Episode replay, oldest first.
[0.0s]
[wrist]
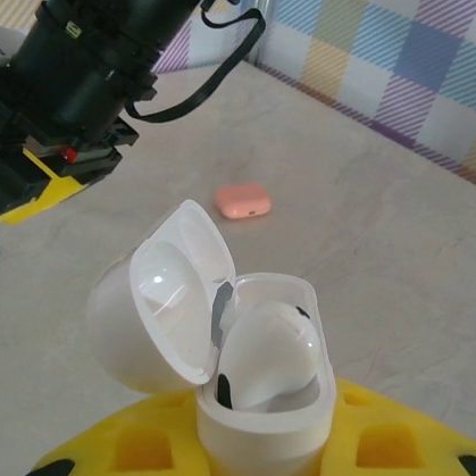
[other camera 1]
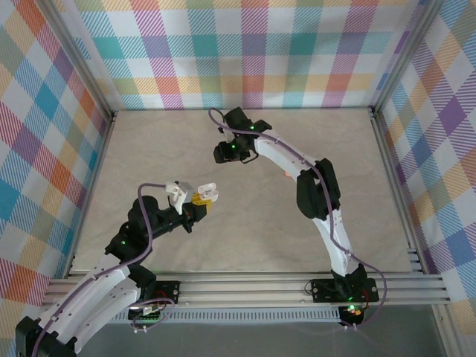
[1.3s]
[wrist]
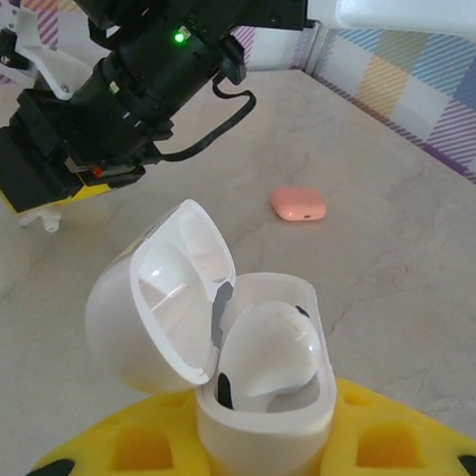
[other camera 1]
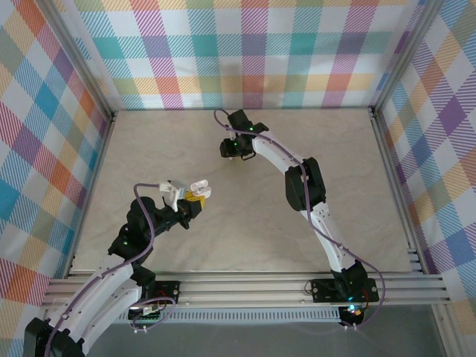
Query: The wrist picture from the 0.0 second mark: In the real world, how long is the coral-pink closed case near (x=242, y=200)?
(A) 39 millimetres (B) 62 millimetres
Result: B
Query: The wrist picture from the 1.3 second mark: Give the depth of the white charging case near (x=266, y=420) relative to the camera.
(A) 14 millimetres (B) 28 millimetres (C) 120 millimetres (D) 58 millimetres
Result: D
